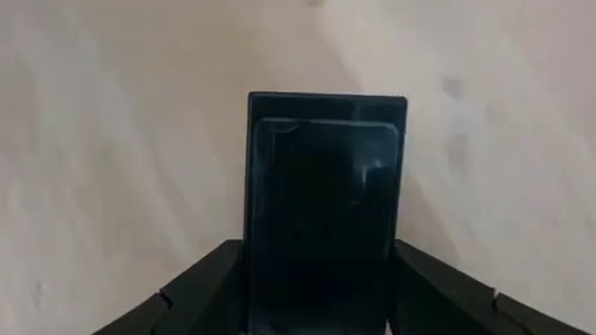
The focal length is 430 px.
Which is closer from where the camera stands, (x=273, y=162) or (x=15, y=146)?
(x=273, y=162)

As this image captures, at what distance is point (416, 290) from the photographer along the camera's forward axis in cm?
8.5

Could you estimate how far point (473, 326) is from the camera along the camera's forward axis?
67mm

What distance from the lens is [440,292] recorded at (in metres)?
0.077

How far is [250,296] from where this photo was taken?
93 millimetres

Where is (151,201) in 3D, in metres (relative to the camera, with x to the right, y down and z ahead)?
(-0.041, 0.009, 0.116)

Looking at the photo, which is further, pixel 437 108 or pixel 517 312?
pixel 437 108

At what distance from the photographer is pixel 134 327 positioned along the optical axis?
6.0 cm

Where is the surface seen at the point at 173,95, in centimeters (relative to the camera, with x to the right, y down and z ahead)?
(-3.5, -2.0, 12.0)

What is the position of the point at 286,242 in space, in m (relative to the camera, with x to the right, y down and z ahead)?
(-0.003, 0.017, 0.094)

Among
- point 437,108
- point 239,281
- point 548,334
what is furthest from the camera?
point 437,108

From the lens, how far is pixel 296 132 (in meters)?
0.092

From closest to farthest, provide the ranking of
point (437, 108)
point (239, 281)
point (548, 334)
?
point (548, 334), point (239, 281), point (437, 108)

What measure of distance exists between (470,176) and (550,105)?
0.089 feet

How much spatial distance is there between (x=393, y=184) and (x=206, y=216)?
50mm

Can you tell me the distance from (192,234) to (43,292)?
46mm

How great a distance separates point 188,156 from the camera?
11.7 centimetres

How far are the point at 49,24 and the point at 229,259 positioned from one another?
0.095 metres

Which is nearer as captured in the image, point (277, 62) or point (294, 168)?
point (294, 168)

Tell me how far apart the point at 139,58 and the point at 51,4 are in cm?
3.5

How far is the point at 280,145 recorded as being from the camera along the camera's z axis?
0.302 ft

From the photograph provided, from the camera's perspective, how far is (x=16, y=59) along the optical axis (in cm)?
12.6

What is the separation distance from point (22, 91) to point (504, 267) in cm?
14.3
